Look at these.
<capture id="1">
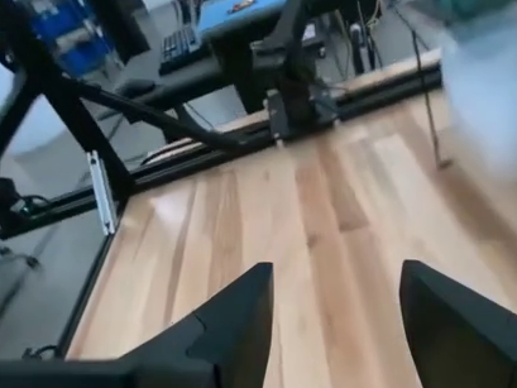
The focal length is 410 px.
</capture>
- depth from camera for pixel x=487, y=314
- 0.070 m
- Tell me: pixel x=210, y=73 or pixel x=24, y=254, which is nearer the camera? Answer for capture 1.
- pixel x=210, y=73
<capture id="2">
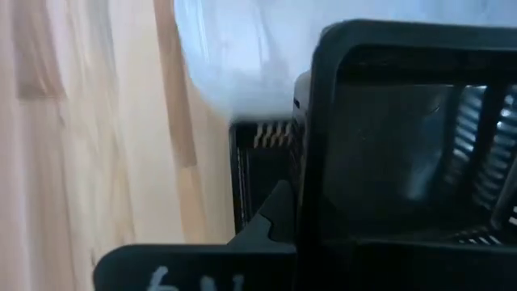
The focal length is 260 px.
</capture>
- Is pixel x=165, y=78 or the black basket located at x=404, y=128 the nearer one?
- the black basket located at x=404, y=128
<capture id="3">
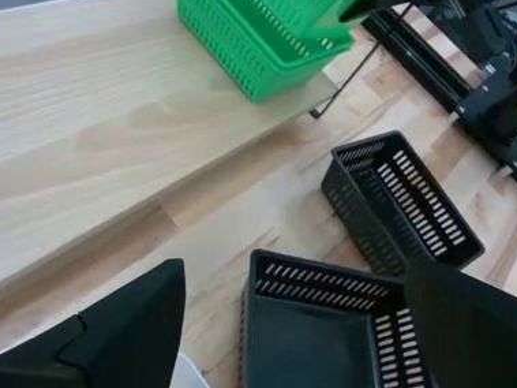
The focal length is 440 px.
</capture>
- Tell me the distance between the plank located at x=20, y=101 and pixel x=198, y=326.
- 0.211 m
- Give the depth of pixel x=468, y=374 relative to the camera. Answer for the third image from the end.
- 0.068 m
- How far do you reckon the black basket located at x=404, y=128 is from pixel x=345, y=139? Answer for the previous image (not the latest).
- 0.028 m
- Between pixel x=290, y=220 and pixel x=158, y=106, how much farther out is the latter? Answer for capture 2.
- 0.194 m
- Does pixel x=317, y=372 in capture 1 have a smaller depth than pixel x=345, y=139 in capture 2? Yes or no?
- no
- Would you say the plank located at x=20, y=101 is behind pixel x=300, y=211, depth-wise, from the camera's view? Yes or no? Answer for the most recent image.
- no
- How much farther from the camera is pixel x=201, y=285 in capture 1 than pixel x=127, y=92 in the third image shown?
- 0.186 m
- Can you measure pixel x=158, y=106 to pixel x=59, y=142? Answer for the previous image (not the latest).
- 0.096 m
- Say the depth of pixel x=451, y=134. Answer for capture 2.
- 0.122 m
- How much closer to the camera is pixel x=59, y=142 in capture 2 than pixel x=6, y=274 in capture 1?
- 2.135 m
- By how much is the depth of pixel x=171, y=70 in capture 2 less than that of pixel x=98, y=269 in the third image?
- 0.049 m
